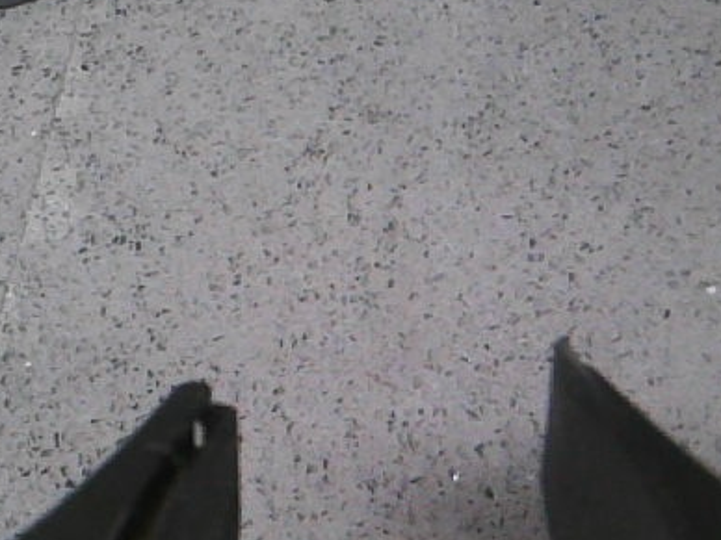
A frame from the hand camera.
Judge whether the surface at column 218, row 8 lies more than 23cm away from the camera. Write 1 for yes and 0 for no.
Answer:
1
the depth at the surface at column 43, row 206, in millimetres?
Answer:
275mm, roughly.
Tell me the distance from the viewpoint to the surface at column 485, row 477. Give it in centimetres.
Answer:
Maybe 23.8cm.
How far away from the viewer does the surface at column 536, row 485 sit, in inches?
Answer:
Approximately 9.3in.
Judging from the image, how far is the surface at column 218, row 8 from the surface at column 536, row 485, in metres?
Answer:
About 0.183m apart.
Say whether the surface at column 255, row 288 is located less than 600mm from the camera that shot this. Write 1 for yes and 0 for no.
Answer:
1
